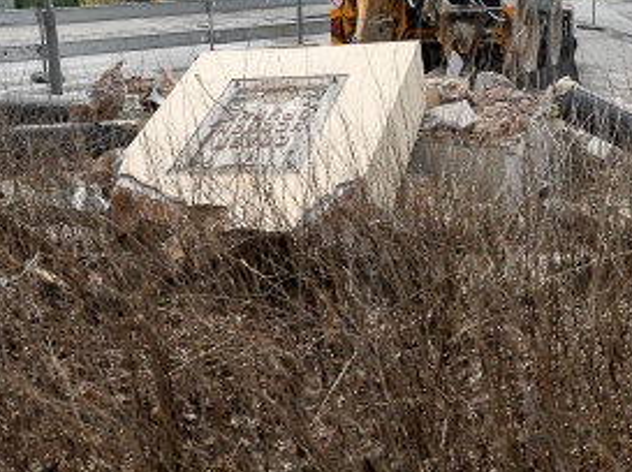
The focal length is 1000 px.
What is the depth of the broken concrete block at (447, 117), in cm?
605.5
